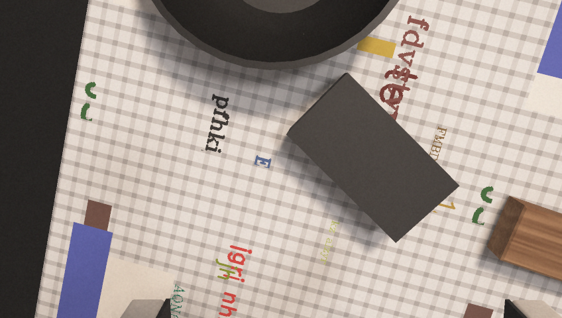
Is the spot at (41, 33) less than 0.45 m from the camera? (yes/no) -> no
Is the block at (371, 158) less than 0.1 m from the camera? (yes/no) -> no
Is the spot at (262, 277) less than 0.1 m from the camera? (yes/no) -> no
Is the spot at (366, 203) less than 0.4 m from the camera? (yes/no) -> yes
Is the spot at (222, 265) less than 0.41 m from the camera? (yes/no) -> yes
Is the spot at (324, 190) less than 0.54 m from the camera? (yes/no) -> yes
